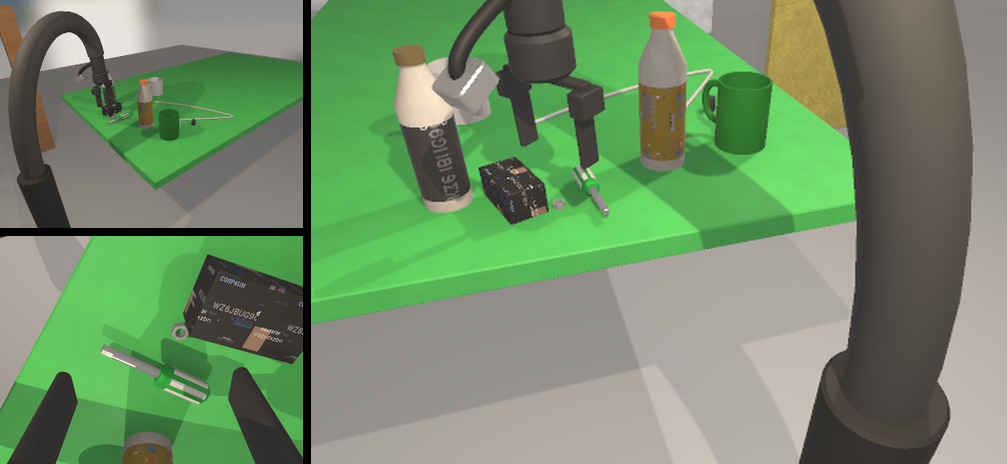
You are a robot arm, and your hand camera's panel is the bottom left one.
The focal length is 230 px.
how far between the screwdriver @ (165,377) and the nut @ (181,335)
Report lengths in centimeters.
about 3.8 cm

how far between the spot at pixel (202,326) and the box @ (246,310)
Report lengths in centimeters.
about 2.8 cm

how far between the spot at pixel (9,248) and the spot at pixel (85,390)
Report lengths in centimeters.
about 82.3 cm

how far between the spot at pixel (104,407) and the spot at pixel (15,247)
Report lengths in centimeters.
about 82.1 cm

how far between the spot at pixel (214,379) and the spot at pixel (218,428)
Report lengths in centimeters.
about 7.5 cm

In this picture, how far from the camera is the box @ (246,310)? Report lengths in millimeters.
about 145 mm

